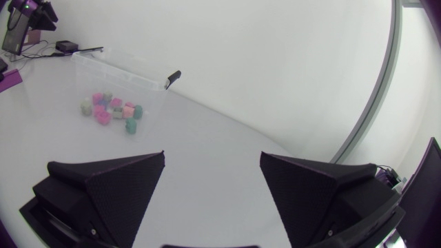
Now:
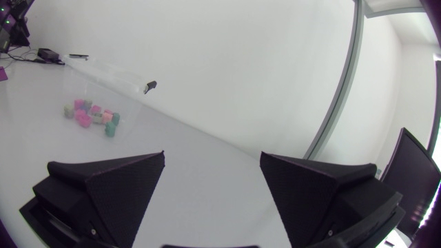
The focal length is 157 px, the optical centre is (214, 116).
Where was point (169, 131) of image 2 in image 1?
[198, 121]
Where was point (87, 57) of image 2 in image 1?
[101, 49]
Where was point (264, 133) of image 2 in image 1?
[298, 124]
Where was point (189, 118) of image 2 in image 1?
[220, 105]
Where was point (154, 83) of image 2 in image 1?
[178, 73]
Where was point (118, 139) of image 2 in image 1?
[141, 135]
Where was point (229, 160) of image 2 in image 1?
[260, 154]
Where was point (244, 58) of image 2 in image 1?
[279, 41]
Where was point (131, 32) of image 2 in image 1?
[154, 16]
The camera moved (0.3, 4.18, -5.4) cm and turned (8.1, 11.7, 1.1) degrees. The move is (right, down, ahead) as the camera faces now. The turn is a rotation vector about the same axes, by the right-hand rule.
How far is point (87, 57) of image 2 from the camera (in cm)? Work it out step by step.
In image 1: (101, 49)
Lens distortion: too large to triangulate
Depth by eye ≈ 36.9 cm
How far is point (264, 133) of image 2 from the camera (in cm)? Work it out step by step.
In image 1: (298, 124)
Lens distortion: too large to triangulate
Depth by eye ≈ 82.3 cm
